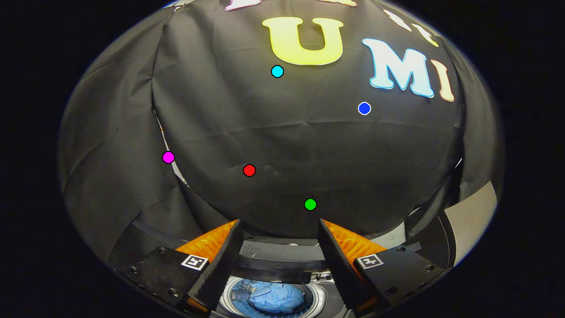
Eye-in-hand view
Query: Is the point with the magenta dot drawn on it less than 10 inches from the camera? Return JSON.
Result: {"result": false}
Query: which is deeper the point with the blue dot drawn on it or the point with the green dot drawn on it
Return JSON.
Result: {"result": "point with the green dot drawn on it"}
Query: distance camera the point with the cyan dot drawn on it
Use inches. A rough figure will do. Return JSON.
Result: {"result_in": 20}
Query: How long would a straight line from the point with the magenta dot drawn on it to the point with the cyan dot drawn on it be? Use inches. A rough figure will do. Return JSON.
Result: {"result_in": 23}
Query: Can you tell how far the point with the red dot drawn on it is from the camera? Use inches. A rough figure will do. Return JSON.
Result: {"result_in": 26}
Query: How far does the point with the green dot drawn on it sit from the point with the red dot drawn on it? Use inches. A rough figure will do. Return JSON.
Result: {"result_in": 15}
